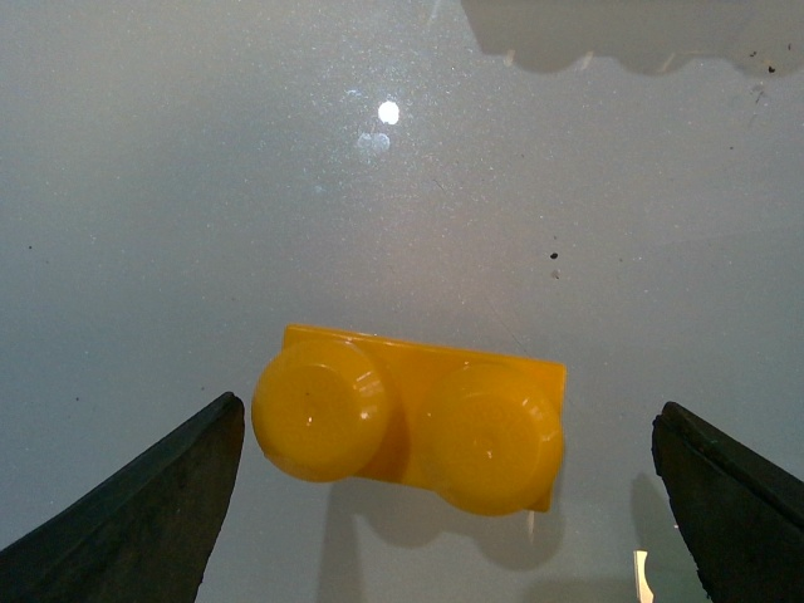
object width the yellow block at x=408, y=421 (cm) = 2.8
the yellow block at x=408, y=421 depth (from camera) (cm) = 10.0
